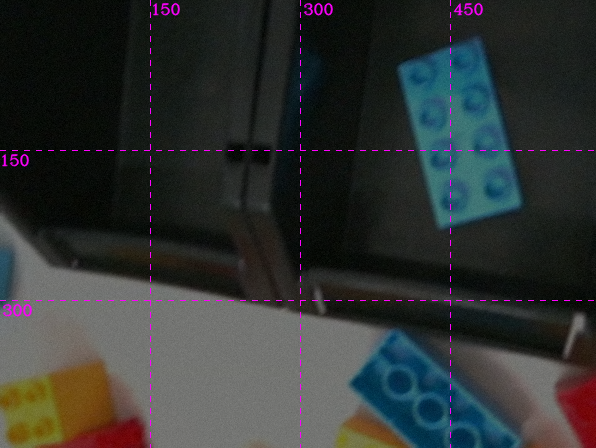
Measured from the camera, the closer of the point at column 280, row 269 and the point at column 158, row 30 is the point at column 280, row 269.
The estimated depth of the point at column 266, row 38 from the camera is 19.7 centimeters.
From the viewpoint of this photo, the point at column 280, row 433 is 27.6 centimeters away.
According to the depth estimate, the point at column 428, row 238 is 25.0 centimeters from the camera.
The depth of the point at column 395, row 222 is 25.4 centimeters.
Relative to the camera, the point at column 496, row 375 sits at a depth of 24.1 centimeters.
